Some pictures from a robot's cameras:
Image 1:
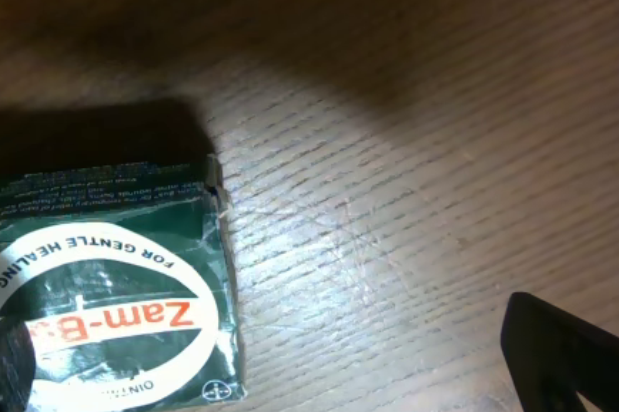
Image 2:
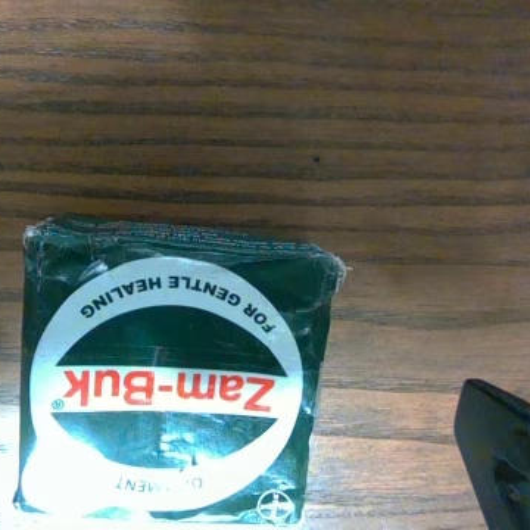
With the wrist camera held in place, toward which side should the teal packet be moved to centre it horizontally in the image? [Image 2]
Right.
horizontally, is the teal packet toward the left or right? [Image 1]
Left.
